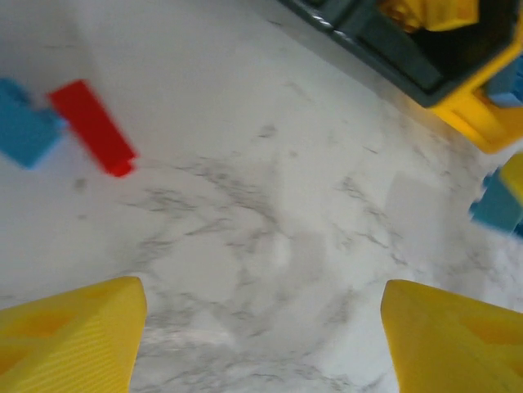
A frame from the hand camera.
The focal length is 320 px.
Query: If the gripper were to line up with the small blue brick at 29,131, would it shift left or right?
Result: left
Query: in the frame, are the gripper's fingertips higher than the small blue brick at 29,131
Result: no
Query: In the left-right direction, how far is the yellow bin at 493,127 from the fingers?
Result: right: 21.1 centimeters
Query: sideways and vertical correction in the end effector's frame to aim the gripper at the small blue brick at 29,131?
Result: left: 9.0 centimeters and up: 3.4 centimeters
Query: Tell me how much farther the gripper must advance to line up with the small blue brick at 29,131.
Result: 4.8 centimeters
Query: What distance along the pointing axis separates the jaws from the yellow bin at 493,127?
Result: 22.2 centimeters
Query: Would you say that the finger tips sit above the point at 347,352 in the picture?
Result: yes
